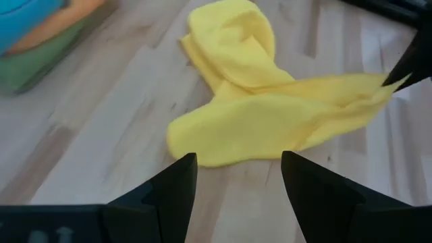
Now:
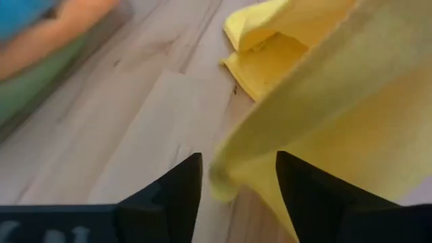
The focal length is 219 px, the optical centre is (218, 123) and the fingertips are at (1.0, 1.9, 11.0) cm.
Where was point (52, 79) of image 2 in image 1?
[63, 49]
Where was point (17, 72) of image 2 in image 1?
[40, 43]
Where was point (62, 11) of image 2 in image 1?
[74, 2]
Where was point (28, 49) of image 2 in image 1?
[53, 27]
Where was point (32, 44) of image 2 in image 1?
[55, 24]
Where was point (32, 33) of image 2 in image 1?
[55, 18]
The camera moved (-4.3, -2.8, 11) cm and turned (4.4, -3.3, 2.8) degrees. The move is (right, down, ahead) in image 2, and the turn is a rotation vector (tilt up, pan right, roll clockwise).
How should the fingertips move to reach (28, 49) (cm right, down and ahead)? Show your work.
In image 1: (53, 27)
Lens distortion: small
Without the rotation = (53, 27) rotated by (-4.4, 3.3, -2.8) degrees = (72, 57)
Shift in x = 72 − 28 = 44 px
Pixels from centre = 72 − 218 = -146 px
Depth = (focal length × move right − pixels from centre × move ahead) / shift = (219 × (-4.3) − (-146) × 11) / 44 = (-941.7 − (-1606)) / 44 = 664.3 / 44 = 15.1 cm
Right of the camera = (x − centre x) × depth / focal length = (28 − 218) × 15.1 / 219 = -13.1 cm
Down from the camera = (y − centre y) × depth / focal length = (49 − 123) × 15.1 / 219 = -5.1 cm
Offset = (right, down, depth) − fingertips = (-13.1, -5.1, 15.1) − (1.0, 1.9, 11.0) = (-14.1, -7.0, 4.1) cm
Between the fingers? no
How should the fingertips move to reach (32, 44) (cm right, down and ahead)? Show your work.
In image 1: (55, 24)
Lens distortion: small
Without the rotation = (55, 24) rotated by (-4.4, 3.3, -2.8) degrees = (74, 54)
Shift in x = 74 − 32 = 42 px
Pixels from centre = 74 − 218 = -144 px
Depth = (focal length × move right − pixels from centre × move ahead) / shift = (219 × (-4.3) − (-144) × 11) / 42 = (-941.7 − (-1584)) / 42 = 642.3 / 42 = 15.3 cm
Right of the camera = (x − centre x) × depth / focal length = (32 − 218) × 15.3 / 219 = -13.0 cm
Down from the camera = (y − centre y) × depth / focal length = (44 − 123) × 15.3 / 219 = -5.5 cm
Offset = (right, down, depth) − fingertips = (-13.0, -5.5, 15.3) − (1.0, 1.9, 11.0) = (-14.0, -7.4, 4.3) cm
Between the fingers? no
